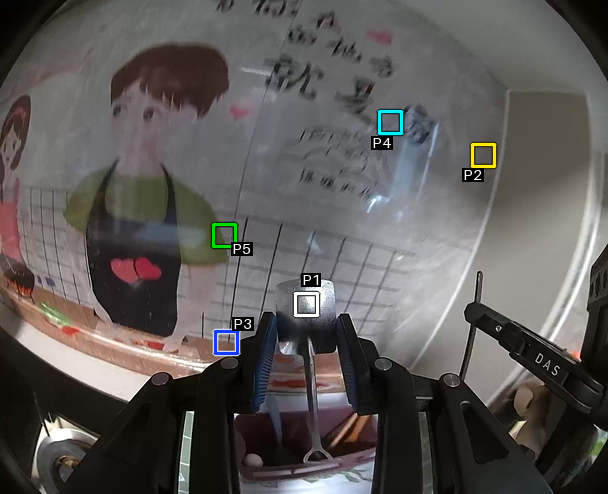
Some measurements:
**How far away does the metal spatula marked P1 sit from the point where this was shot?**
The z-distance from the camera to the metal spatula marked P1 is 4.8 in.

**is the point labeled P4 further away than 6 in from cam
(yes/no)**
yes

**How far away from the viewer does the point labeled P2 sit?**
The image puts the point labeled P2 at a depth of 11.1 in.

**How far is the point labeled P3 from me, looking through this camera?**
The scene depth at the point labeled P3 is 12.9 in.

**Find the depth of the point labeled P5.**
The point labeled P5 sits 10.4 in from the camera.

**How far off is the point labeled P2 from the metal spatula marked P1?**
From the metal spatula marked P1 to the point labeled P2 it is 15.5 in.

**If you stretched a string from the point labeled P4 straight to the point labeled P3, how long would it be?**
From the point labeled P4 to the point labeled P3 it is 15.1 in.

